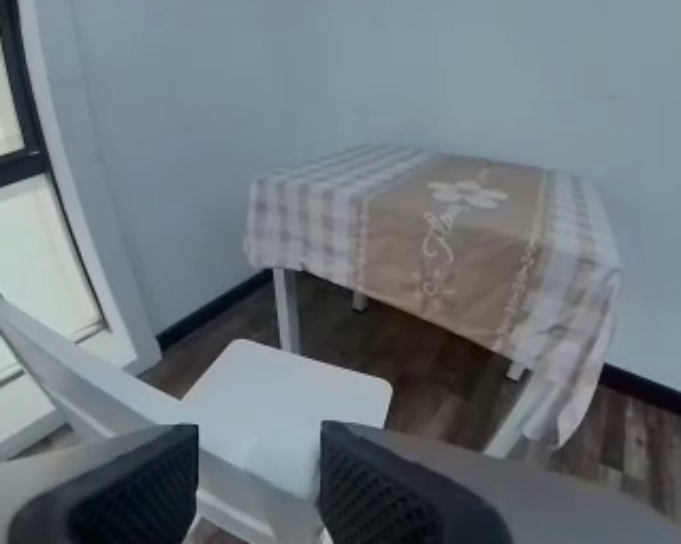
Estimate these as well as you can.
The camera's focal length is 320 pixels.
depth to the spot at (524, 280): 0.528m
closer to camera (the spot at (410, 299) vs the spot at (404, 393)): the spot at (410, 299)
farther object (the spot at (165, 444) | the spot at (329, 69)): the spot at (329, 69)
greater camera distance (the spot at (387, 26), the spot at (235, 139)): the spot at (235, 139)
the spot at (404, 393) / the spot at (524, 280) distance: 0.748m
the spot at (387, 26) distance from the spot at (235, 139): 0.739m
